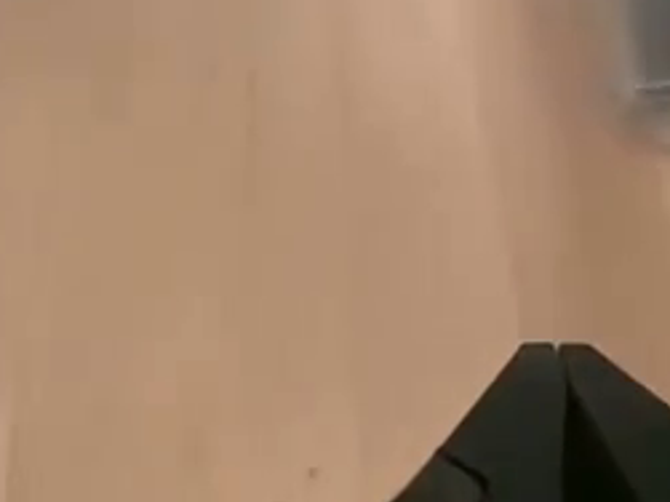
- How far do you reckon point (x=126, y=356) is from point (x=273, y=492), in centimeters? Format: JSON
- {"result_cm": 5.9}
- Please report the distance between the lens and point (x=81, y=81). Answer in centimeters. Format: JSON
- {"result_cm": 30.9}
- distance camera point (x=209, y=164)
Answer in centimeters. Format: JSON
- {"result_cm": 28.2}
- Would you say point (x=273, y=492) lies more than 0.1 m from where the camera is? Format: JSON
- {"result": true}
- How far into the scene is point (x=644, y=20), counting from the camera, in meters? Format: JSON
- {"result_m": 0.254}
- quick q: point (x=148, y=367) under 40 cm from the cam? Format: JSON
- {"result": true}
